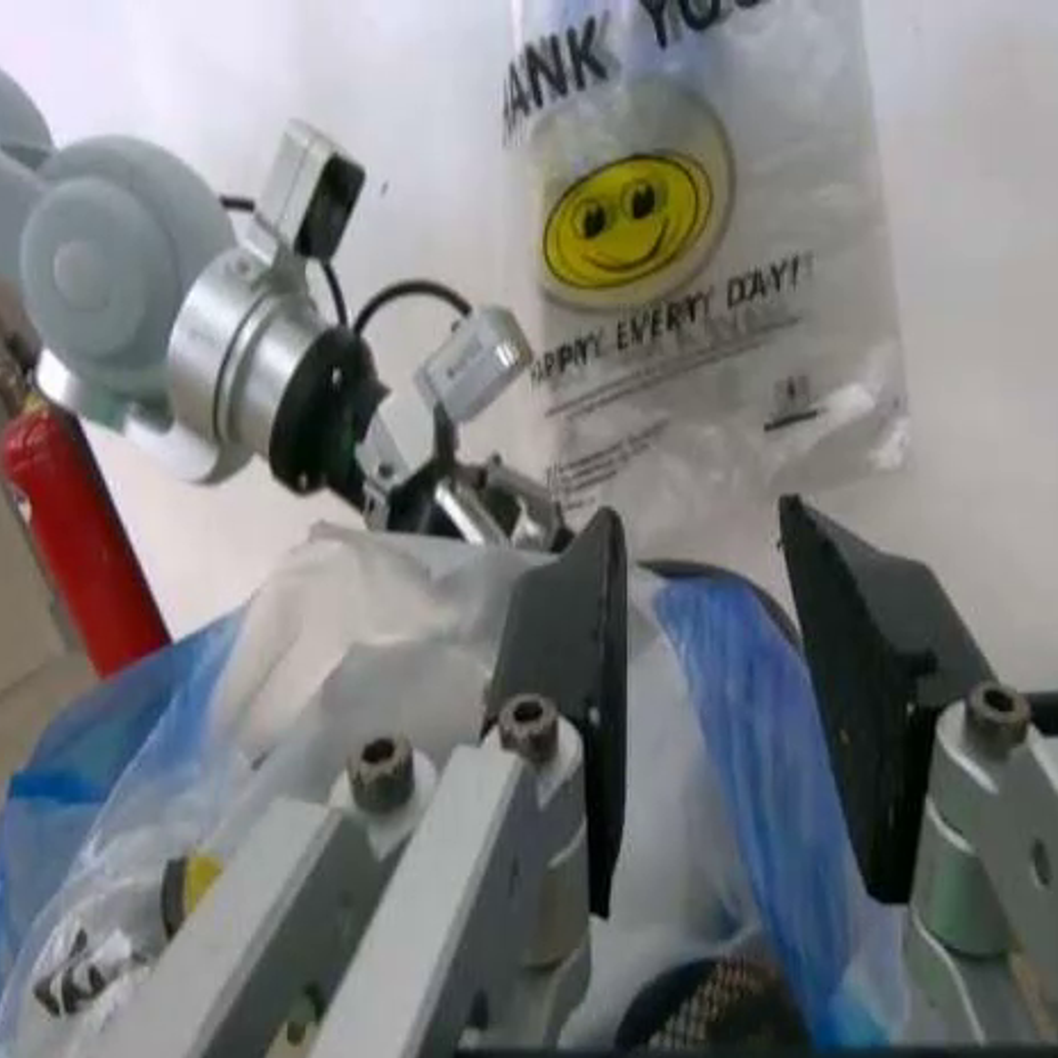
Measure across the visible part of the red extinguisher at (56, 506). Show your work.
True size: about 11.1 cm
Opposite edges: (25, 520), (105, 486)
Apparent size = sqrt((105 - 25)^2 + (520 - 486)^2) = 87 px
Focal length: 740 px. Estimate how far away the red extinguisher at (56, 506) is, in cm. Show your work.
Distance = focal length * true size / apparent size = 740 * 11.1 / 87 = 94.4 cm
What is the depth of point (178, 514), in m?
0.859
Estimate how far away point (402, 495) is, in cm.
34.7
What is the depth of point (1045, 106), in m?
0.419
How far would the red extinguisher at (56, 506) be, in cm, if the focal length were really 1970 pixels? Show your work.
Distance = focal length * true size / apparent size = 1970 * 11.1 / 87 = 251.3 cm
